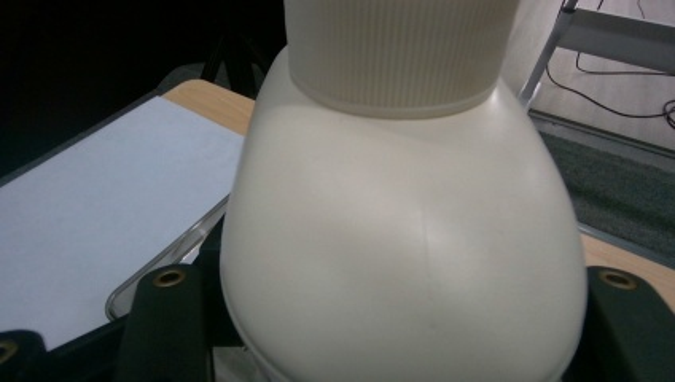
estimated 3D distance, the cream pump bottle at pixel (398, 239) to the spot at (225, 51): 1.460 m
distance between the spot at (615, 177) and the spot at (202, 161): 1.387 m
direct distance the spot at (669, 147)–the spot at (209, 164): 1.662 m
farthest of the spot at (615, 177) and the cream pump bottle at pixel (398, 239): the spot at (615, 177)
the spot at (48, 48) → the spot at (532, 45) length: 1.971 m
depth of the spot at (209, 164): 0.363 m
camera-to-spot at (669, 147) distance: 1.285 m
the spot at (48, 48) z-depth: 1.082 m
